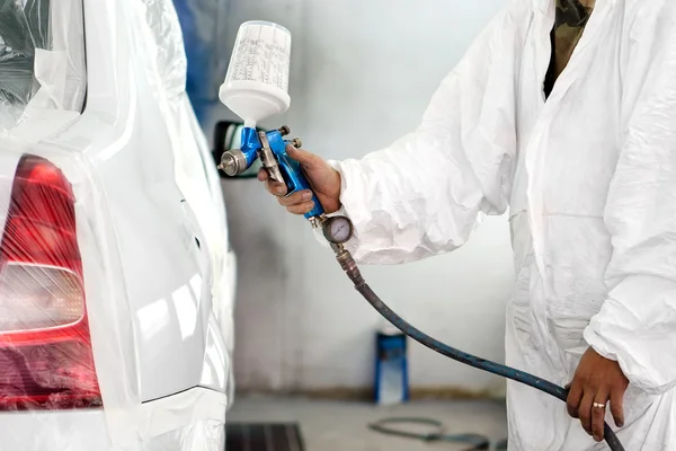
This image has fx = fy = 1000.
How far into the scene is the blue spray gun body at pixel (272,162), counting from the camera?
157.6 cm
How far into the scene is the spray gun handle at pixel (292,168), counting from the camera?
164.1 cm
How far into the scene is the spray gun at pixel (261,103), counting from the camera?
152.5 cm
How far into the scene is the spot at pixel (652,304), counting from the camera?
145.2 cm
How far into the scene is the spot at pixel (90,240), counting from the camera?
125.7 cm
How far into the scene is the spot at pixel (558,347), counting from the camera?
166.4 cm
